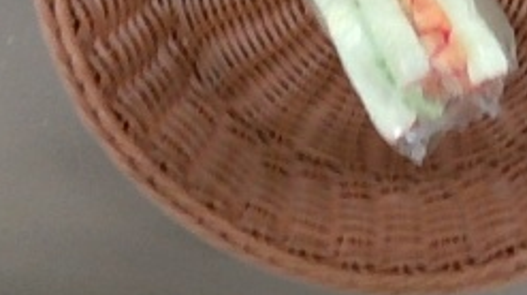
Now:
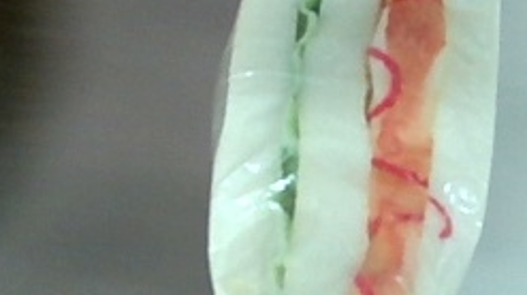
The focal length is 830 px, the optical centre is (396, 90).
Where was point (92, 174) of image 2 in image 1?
out of view
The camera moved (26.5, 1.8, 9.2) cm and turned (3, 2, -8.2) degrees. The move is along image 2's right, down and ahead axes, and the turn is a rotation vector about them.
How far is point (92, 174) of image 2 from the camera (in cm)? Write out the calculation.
Same point in image 1: out of view, so can't triangulate
Depth by eye ≈ 30.5 cm
